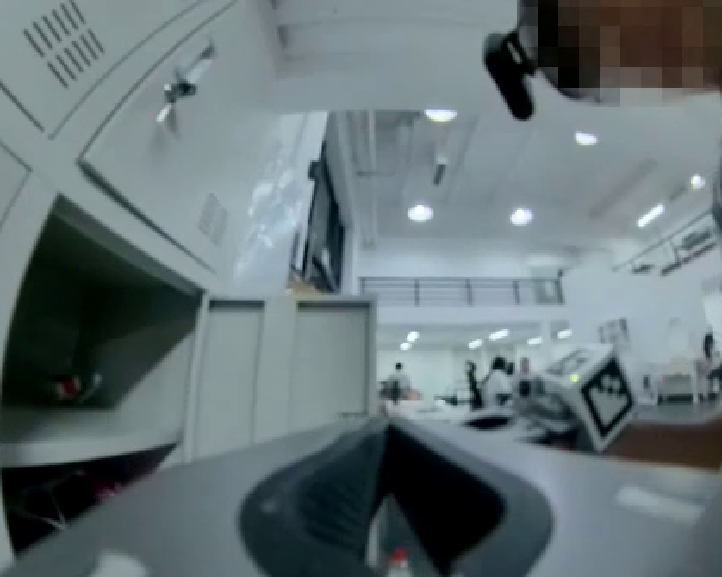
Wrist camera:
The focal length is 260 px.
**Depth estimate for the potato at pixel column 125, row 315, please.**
I can't see the potato here.

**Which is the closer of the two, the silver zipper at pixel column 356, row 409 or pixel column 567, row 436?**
This image doesn't seem to have a silver zipper in it.

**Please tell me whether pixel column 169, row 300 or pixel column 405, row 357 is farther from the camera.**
Measured from the camera, the farther of pixel column 169, row 300 and pixel column 405, row 357 is pixel column 405, row 357.

